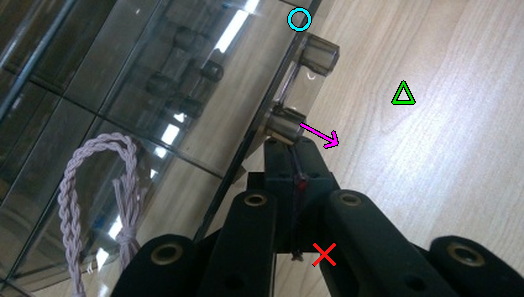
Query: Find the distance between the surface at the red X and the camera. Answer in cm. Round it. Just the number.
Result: 8
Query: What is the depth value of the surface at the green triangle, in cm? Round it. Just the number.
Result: 16
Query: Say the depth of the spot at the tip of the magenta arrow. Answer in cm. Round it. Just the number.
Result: 16
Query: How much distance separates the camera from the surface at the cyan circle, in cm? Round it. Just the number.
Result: 18
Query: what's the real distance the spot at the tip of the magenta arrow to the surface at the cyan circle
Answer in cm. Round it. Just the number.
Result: 9
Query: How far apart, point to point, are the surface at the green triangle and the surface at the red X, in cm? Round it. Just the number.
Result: 13
